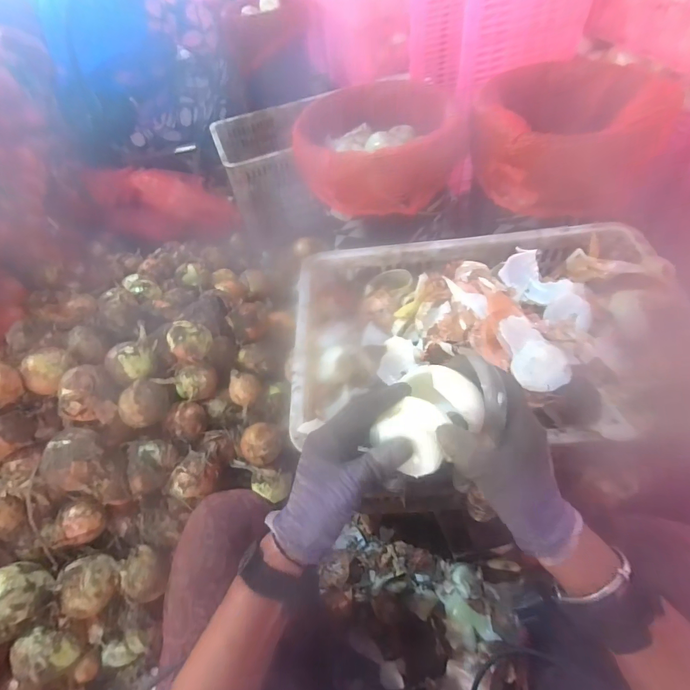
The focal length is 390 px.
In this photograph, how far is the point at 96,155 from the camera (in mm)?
1357

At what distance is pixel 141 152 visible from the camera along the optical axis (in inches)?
53.24

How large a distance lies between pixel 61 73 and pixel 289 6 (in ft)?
2.973

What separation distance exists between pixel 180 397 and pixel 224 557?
17.94 inches

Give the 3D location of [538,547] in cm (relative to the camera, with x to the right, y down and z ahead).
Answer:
(14.2, 14.9, 28.3)

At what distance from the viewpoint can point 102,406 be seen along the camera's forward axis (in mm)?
680

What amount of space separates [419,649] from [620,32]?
1.382m

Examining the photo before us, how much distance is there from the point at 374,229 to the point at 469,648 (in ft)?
2.440

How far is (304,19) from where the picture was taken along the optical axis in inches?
63.50

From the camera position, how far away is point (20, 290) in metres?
1.136

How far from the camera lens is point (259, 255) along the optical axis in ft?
4.301

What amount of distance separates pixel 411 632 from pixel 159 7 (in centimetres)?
179.4

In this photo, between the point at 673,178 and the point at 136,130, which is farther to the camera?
the point at 136,130

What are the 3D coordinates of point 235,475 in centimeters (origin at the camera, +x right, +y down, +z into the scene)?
(-21.2, 25.2, 74.8)

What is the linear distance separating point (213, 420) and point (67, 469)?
24.1cm

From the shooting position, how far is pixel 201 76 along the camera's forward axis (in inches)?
54.89

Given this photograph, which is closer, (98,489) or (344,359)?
(344,359)

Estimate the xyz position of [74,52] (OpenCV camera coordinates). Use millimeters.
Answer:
(-851, -919, 1213)

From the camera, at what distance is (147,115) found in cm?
132.4

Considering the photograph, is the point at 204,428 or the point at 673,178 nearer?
the point at 204,428

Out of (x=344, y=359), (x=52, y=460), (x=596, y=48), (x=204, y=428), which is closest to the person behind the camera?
(x=344, y=359)

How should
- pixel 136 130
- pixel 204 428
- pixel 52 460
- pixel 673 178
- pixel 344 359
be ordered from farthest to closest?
pixel 136 130 → pixel 673 178 → pixel 204 428 → pixel 52 460 → pixel 344 359

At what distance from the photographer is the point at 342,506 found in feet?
0.958
